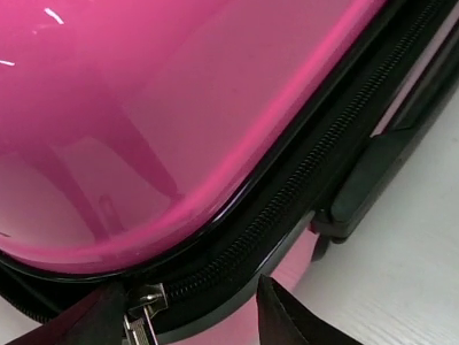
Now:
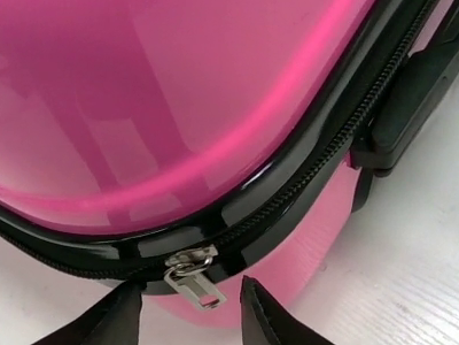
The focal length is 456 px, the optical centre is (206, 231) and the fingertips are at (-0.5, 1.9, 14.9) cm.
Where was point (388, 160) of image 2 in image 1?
[344, 231]
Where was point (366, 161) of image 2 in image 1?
[324, 229]
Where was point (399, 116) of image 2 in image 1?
[357, 195]
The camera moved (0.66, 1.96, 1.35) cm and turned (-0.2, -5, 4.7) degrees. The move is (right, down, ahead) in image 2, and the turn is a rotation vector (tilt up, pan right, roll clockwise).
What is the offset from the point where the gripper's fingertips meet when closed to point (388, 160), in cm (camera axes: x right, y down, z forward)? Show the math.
Match in image 1: (344, 231)
Lens distortion: small
Without the rotation = (344, 231) rotated by (0.2, 5, -4.7) degrees = (388, 216)
Parallax in y = 216 − 160 = 56 px
Pixels from centre = 216 − 231 = -15 px
Depth = (focal length × move down − pixels from centre × move ahead) / parallax = (456 × 1.96 − (-15) × 1.35) / 56 = (893.76 − (-20.25)) / 56 = 914.01 / 56 = 16.3 cm
Right of the camera = (x − centre x) × depth / focal length = (388 − 206) × 16.3 / 456 = 6.5 cm
Down from the camera = (y − centre y) × depth / focal length = (160 − 231) × 16.3 / 456 = -2.5 cm
Offset = (right, down, depth) − fingertips = (6.5, -2.5, 16.3) − (-0.5, 1.9, 14.9) = (7.0, -4.4, 1.4) cm
Is that point where the fingertips would close? no
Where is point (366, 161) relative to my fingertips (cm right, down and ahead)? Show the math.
Match in image 1: (324, 229)
Lens distortion: small
Without the rotation = (324, 229) rotated by (0.2, 5, -4.7) degrees = (367, 216)
Parallax in y = 216 − 161 = 55 px
Pixels from centre = 216 − 231 = -15 px
Depth = (focal length × move down − pixels from centre × move ahead) / parallax = (456 × 1.96 − (-15) × 1.35) / 55 = (893.76 − (-20.25)) / 55 = 914.01 / 55 = 16.6 cm
Right of the camera = (x − centre x) × depth / focal length = (366 − 206) × 16.6 / 456 = 5.8 cm
Down from the camera = (y − centre y) × depth / focal length = (161 − 231) × 16.6 / 456 = -2.5 cm
Offset = (right, down, depth) − fingertips = (5.8, -2.5, 16.6) − (-0.5, 1.9, 14.9) = (6.3, -4.4, 1.7) cm
Is that point where the fingertips would close? no
